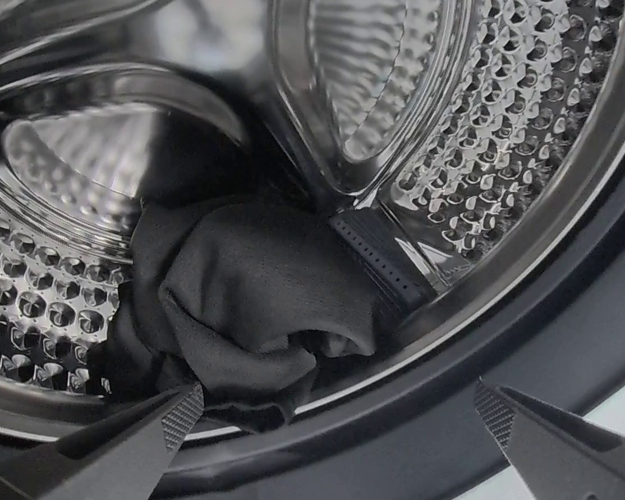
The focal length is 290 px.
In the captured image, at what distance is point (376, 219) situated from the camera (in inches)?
13.58

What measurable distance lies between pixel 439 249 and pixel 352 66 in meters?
0.207

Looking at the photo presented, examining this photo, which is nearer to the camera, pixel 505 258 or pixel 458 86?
pixel 505 258

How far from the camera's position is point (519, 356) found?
0.121 meters

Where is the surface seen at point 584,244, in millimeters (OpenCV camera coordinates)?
(129, -2, 104)

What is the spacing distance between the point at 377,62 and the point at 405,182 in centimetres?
14.6

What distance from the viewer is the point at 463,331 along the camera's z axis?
5.74 inches

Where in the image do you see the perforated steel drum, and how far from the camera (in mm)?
(523,37), 188 mm

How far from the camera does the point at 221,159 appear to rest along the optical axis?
265 mm

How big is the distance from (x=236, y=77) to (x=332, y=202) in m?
0.186

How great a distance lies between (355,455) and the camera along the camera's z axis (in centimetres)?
12.9

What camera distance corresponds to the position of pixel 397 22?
22.9 centimetres

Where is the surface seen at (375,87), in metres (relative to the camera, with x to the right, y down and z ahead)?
(0.064, -0.170, 0.274)

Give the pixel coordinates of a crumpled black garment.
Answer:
(242,304)

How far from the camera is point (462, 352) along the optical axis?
0.141 meters

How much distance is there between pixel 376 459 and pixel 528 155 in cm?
27.7

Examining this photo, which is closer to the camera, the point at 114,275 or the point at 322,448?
the point at 322,448

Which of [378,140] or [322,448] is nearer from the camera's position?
[322,448]

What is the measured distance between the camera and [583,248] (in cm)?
10.4
